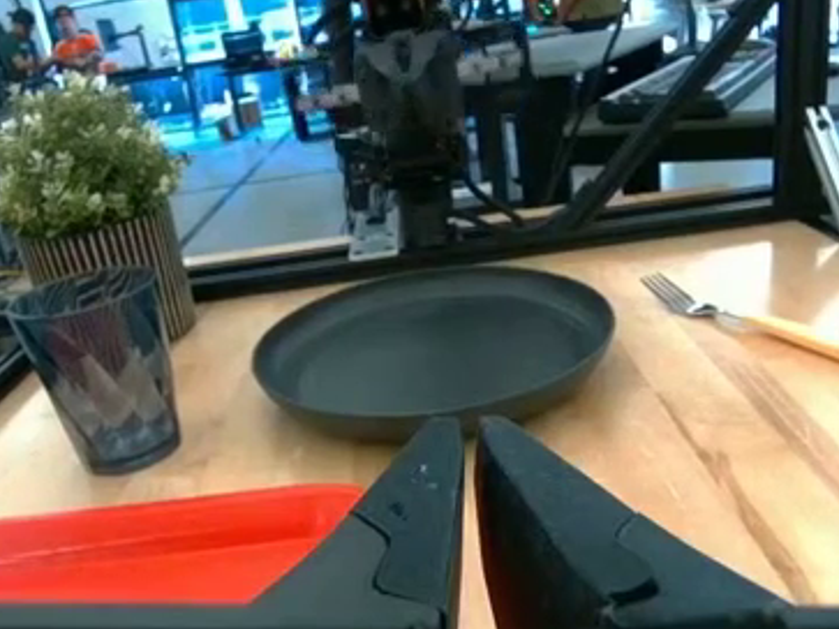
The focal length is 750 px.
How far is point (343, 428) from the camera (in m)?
0.447
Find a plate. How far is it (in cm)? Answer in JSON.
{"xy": [433, 343], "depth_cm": 56.5}
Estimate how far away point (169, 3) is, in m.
4.998
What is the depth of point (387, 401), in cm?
49.5
